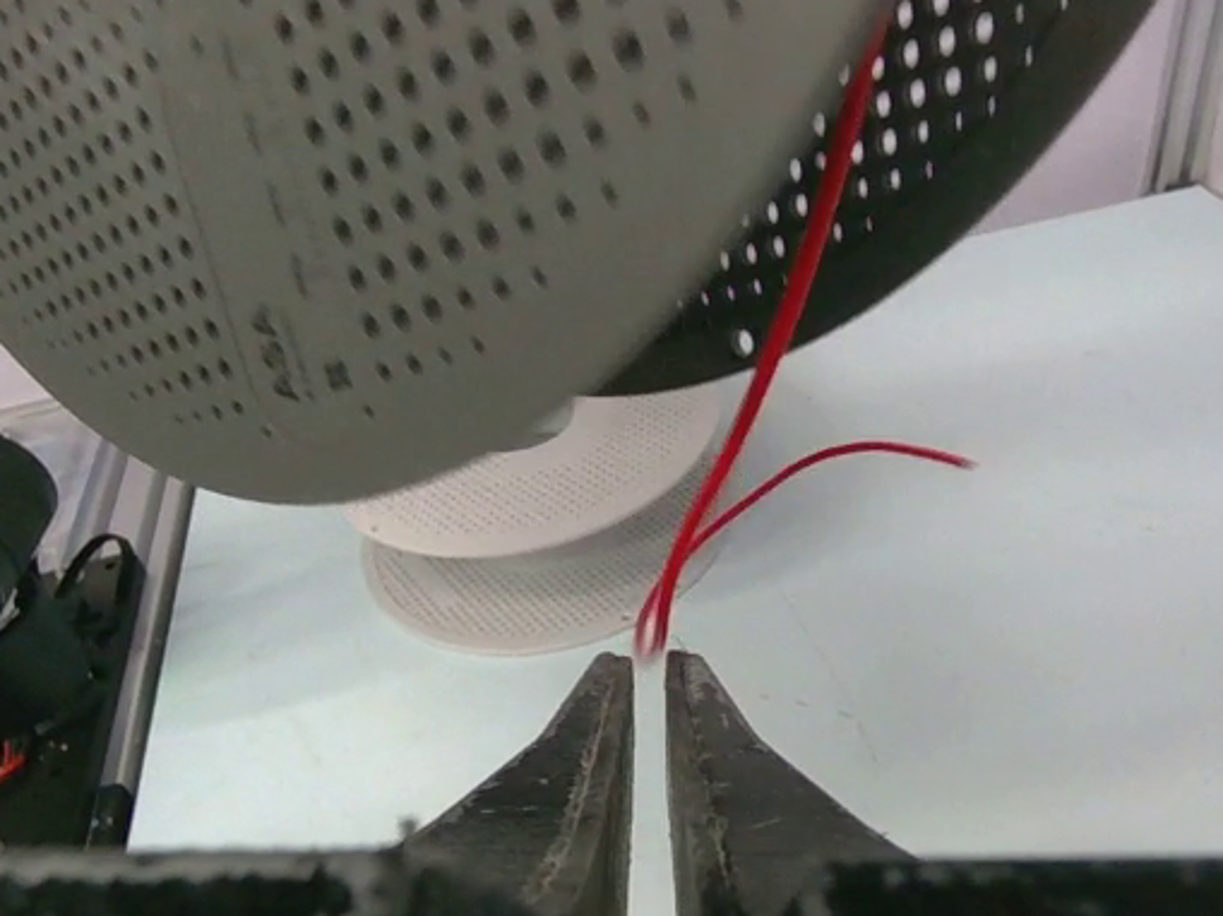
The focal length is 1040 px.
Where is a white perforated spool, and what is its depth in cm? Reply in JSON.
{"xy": [527, 501], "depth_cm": 46.1}
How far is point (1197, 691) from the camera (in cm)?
41.8
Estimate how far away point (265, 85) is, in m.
0.094
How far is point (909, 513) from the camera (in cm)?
51.9
